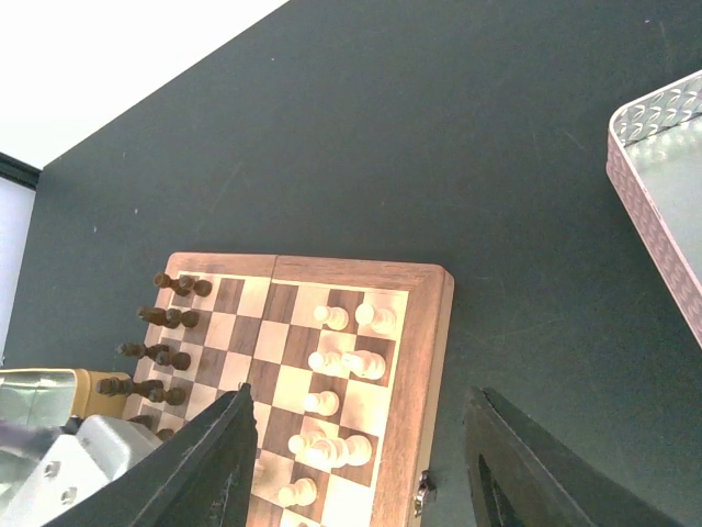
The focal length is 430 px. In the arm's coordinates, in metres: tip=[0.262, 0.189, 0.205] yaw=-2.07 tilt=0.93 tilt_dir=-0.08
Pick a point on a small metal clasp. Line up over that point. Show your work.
Small metal clasp: pixel (425, 494)
Going straight down, the gripper lands at: (514, 424)
Gap right in the picture ≈ -0.052 m
Gap up in the picture ≈ -0.040 m
Picture right, in the arm's axes = (cos(yaw), sin(yaw)) = (cos(-2.07), sin(-2.07)) = (-0.479, -0.878)
Picture up, in the arm's axes = (-sin(yaw), cos(yaw)) = (0.878, -0.479)
Move = gap right * picture right + gap up * picture up = -0.052 * (-0.479, -0.878) + (-0.040) * (0.878, -0.479) = (-0.010, 0.065) m
Goal = tip + move = (0.262, 0.189) + (-0.010, 0.065) = (0.252, 0.254) m
Distance to move = sqrt((-0.010)^2 + 0.065^2) = 0.066 m
Lined up already (within 0.02 m)? 0.066 >= 0.02, so no
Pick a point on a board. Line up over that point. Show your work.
Board: pixel (257, 334)
Going straight down, the gripper lands at: (514, 424)
Gap right in the picture ≈ -0.182 m
Gap up in the picture ≈ 0.067 m
Picture right, in the arm's axes = (cos(yaw), sin(yaw)) = (cos(-2.07), sin(-2.07)) = (-0.479, -0.878)
Picture up, in the arm's axes = (-sin(yaw), cos(yaw)) = (0.878, -0.479)
Move = gap right * picture right + gap up * picture up = -0.182 * (-0.479, -0.878) + 0.067 * (0.878, -0.479) = (0.146, 0.128) m
Goal = tip + move = (0.262, 0.189) + (0.146, 0.128) = (0.408, 0.317) m
Distance to move = sqrt(0.146^2 + 0.128^2) = 0.194 m
Lined up already (within 0.02 m)? 0.194 >= 0.02, so no
